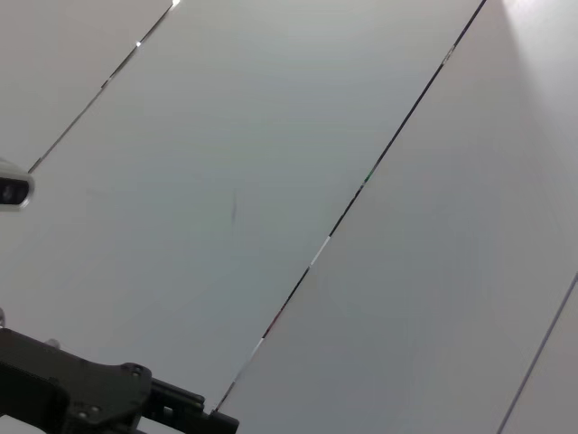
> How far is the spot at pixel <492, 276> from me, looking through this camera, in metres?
about 0.692 m
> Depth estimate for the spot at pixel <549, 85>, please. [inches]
about 30.4 in
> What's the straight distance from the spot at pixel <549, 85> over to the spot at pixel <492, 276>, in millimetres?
about 291 mm
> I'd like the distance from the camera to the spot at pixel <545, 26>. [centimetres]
about 83.5 cm
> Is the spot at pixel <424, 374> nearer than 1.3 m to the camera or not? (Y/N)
Y
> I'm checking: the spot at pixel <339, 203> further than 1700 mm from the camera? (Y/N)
N
